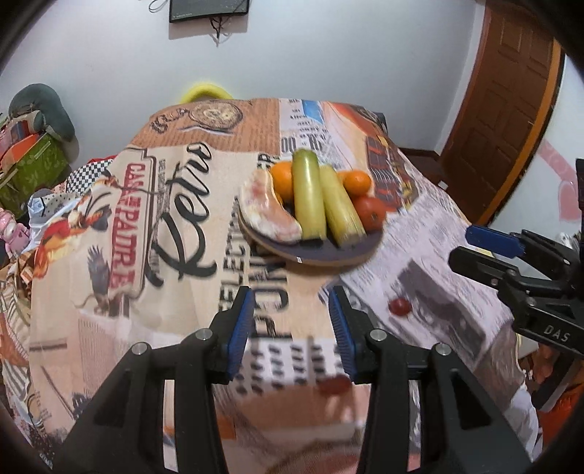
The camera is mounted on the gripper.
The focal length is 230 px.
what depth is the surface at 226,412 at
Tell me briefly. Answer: Estimated at 13.7 cm.
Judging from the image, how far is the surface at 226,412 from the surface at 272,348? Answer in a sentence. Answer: That's roughly 7.4 cm.
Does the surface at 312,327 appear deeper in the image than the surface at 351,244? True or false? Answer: False.
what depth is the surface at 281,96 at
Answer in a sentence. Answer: Its depth is about 115.6 cm.
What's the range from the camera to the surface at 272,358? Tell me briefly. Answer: 17.7 cm, roughly.
